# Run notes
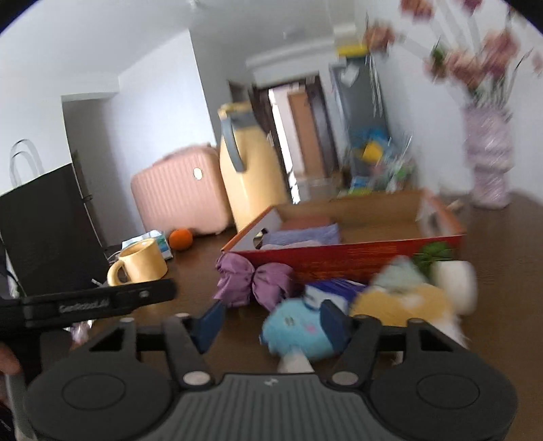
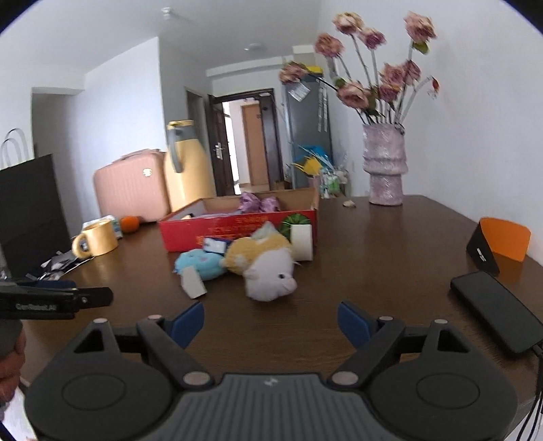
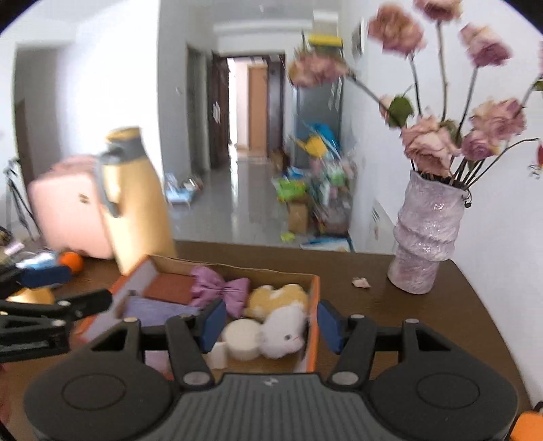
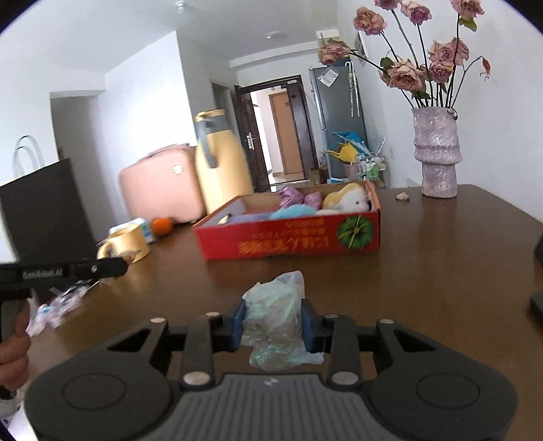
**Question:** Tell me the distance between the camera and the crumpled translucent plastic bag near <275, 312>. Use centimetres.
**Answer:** Around 12.4 cm

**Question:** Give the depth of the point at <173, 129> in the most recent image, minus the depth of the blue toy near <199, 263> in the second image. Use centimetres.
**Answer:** 228.3 cm

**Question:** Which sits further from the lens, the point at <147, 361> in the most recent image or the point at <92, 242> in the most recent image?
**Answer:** The point at <92, 242> in the most recent image

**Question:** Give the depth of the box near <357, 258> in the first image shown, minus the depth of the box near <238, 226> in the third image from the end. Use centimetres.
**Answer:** -16.8 cm

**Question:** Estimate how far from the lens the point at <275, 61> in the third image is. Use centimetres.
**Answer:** Around 351.6 cm

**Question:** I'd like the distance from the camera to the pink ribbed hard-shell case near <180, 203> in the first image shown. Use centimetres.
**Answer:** Around 64.1 cm

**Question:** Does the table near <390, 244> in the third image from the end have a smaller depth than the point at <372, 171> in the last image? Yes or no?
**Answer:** Yes

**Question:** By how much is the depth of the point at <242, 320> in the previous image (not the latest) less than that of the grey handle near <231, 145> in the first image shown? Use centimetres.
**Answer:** 10.3 cm

